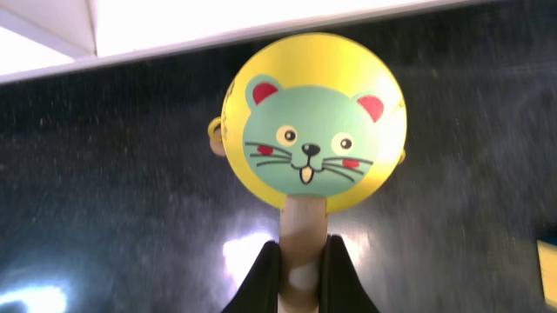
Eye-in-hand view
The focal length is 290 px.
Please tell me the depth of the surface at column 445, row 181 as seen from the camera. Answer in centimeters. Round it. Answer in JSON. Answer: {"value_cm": 24}
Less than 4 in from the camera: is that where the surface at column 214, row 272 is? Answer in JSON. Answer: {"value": false}
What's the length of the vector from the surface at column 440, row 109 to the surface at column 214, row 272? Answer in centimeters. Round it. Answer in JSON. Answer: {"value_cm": 24}
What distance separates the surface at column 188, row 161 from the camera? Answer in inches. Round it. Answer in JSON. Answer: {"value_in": 9}
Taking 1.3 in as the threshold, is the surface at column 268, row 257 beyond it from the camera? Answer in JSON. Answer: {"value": true}
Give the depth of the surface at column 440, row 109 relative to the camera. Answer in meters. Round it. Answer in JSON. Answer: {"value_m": 0.24}
